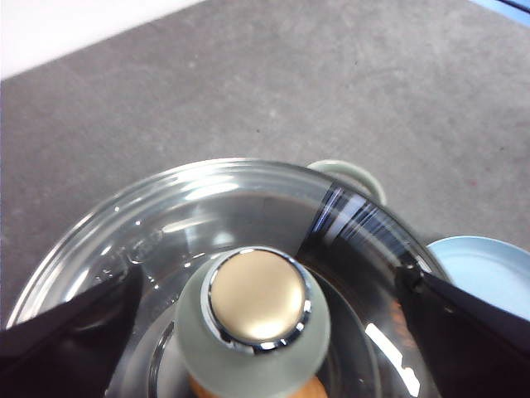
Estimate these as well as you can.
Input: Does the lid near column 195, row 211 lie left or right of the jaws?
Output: left
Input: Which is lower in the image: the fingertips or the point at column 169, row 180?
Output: the fingertips
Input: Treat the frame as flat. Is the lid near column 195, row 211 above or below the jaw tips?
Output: above
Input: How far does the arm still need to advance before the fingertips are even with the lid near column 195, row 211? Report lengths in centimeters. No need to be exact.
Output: 13
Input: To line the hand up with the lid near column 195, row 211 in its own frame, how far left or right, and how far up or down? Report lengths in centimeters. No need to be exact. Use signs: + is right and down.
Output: (-5, 3)
